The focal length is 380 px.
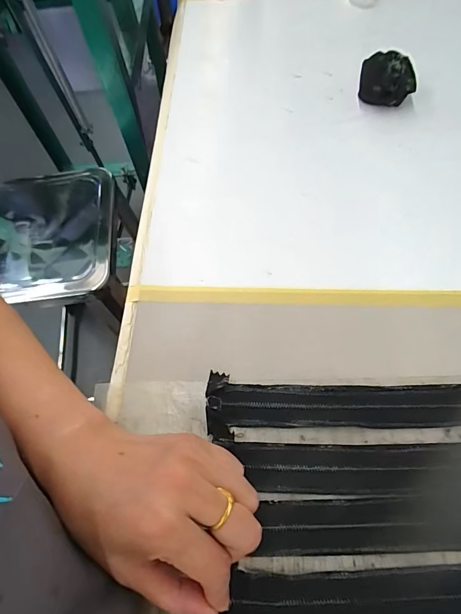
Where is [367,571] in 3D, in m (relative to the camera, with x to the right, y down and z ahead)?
(0.084, 0.162, 0.223)

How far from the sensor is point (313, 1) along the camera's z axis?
0.53 m

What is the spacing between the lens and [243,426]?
26.7cm

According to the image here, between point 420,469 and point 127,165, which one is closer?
point 420,469

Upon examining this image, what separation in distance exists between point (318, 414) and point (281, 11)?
53.4cm

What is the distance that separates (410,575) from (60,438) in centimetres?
22.7

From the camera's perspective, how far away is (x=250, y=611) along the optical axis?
8.46 inches

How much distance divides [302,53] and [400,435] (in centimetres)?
45.5

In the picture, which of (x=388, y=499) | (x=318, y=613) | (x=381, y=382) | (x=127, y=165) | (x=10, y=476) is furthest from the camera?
(x=127, y=165)

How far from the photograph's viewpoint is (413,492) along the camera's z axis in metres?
0.24

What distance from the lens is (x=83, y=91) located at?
110.4 cm

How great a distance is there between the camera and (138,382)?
0.28 metres

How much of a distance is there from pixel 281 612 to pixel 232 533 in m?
0.07

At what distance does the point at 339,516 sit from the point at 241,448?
0.08m

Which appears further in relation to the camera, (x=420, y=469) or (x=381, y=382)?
(x=381, y=382)

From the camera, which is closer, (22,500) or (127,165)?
(22,500)

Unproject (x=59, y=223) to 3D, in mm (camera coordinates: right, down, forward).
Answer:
(-310, -150, 689)

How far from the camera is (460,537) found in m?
0.23

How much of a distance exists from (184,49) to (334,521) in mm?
557

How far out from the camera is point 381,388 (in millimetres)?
277

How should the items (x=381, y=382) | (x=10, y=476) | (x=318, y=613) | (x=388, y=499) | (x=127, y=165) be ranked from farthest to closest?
1. (x=127, y=165)
2. (x=381, y=382)
3. (x=388, y=499)
4. (x=318, y=613)
5. (x=10, y=476)

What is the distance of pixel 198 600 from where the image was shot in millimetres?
199

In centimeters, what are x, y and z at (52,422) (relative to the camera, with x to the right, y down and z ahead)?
(-10.8, 7.1, 22.6)
